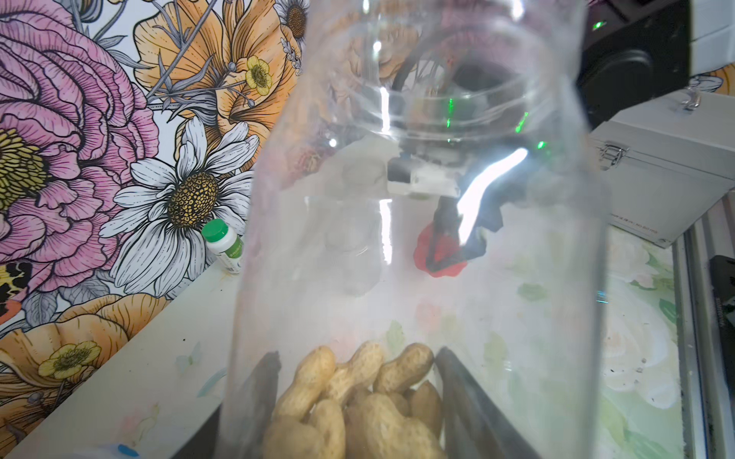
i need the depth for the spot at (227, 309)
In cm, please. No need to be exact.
46

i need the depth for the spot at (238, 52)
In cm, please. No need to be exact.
46

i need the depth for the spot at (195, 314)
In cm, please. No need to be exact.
46

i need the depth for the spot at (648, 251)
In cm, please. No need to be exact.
42

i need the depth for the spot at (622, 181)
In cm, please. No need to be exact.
41

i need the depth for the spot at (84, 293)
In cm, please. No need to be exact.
38

